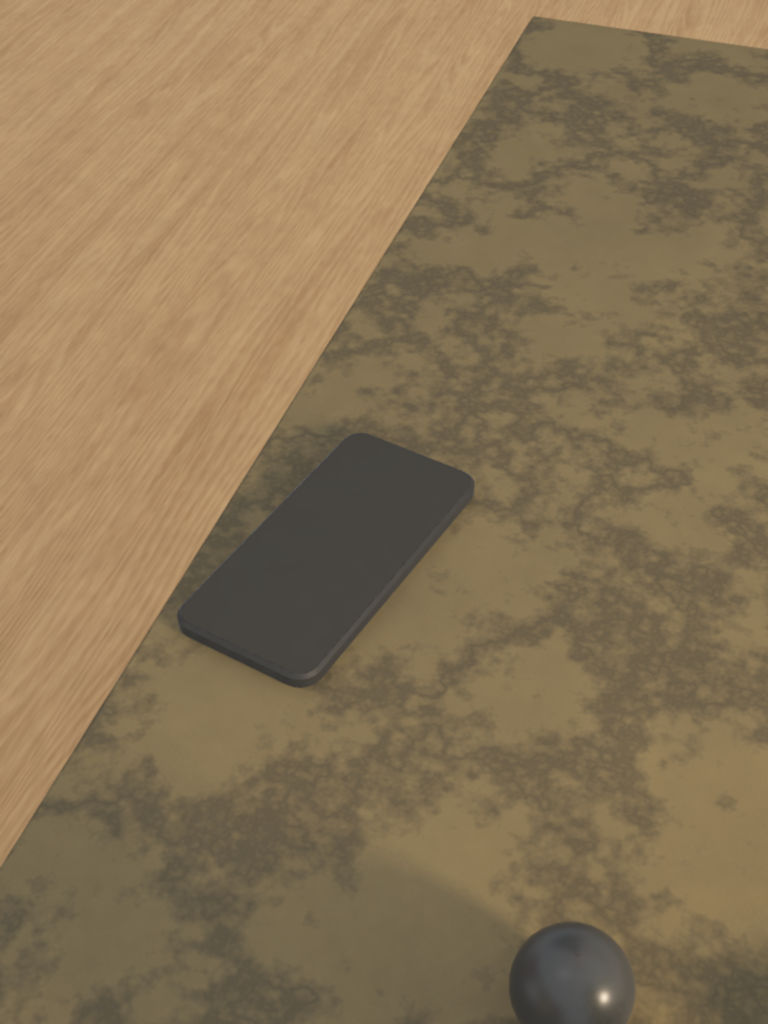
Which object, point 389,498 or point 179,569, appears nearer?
point 389,498

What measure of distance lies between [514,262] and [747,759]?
342 mm

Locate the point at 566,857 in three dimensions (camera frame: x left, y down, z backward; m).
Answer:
(-0.065, 0.123, -0.518)

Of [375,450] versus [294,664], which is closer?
[294,664]

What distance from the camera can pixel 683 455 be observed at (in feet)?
2.217

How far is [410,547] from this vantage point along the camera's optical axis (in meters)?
0.621

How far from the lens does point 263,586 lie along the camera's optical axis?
0.605 meters

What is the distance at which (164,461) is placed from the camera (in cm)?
203.7

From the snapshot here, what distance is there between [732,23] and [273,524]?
2725 millimetres

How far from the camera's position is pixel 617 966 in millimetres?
448

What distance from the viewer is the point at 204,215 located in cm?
250.5

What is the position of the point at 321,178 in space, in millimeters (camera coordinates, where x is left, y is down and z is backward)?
(111, -594, -2592)

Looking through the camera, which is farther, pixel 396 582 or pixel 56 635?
pixel 56 635

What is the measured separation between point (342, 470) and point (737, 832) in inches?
9.40

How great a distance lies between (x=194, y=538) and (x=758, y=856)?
1460mm

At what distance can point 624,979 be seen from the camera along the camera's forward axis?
1.470 ft

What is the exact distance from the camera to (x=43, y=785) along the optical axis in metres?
1.636
